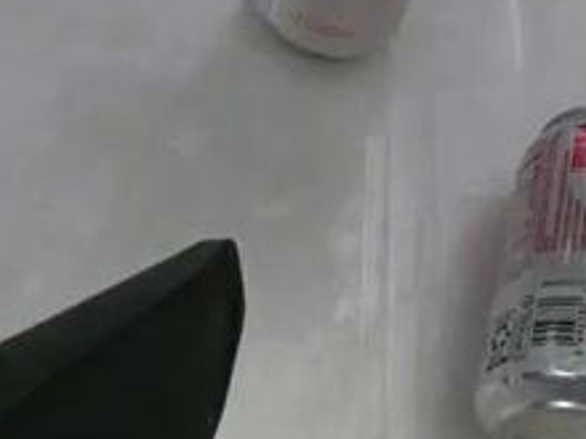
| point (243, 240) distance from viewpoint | 0.310 m. |
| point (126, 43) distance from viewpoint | 0.341 m. |
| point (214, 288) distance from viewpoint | 0.100 m. |
